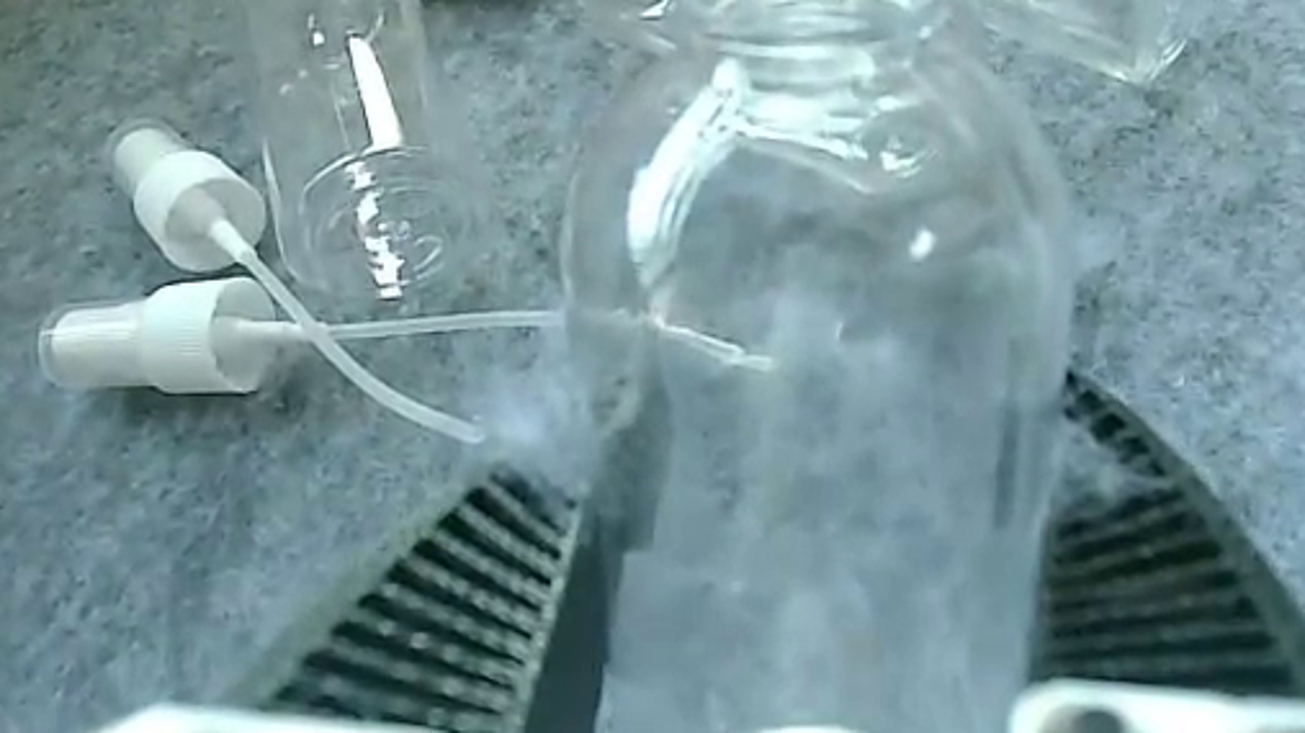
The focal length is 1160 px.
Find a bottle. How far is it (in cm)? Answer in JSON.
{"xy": [374, 194], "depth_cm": 26.5}
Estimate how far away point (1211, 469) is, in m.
0.190
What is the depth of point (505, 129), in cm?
26.9
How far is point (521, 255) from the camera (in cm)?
24.5
